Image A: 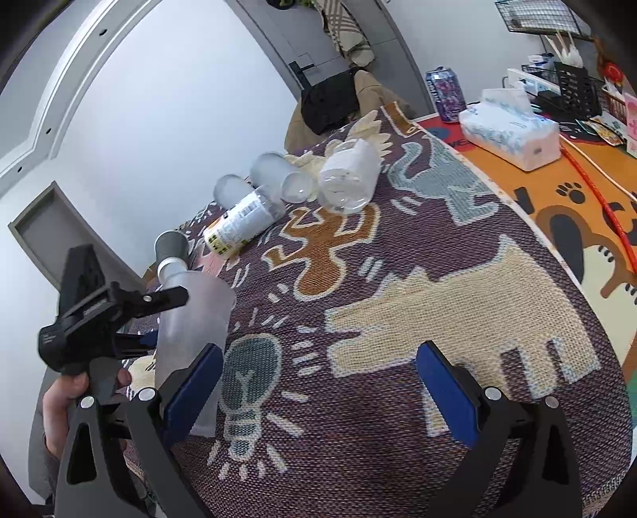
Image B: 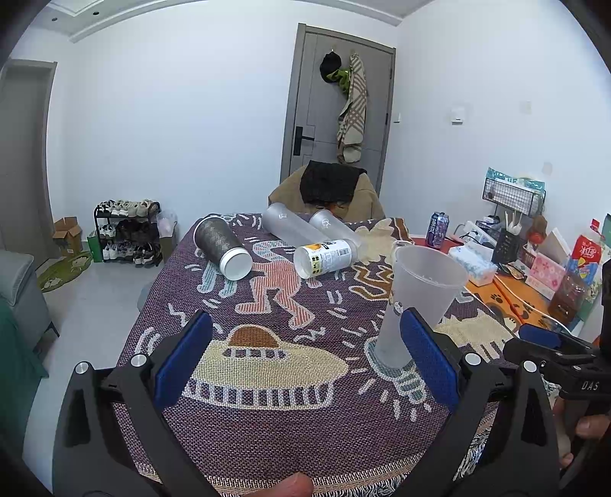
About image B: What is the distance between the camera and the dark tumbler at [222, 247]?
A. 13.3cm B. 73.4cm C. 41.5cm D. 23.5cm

C

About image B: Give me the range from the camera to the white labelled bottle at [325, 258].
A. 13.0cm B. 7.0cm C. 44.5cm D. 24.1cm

C

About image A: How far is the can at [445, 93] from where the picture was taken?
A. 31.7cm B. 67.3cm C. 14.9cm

A

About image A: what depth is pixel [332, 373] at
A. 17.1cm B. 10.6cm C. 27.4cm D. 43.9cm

A

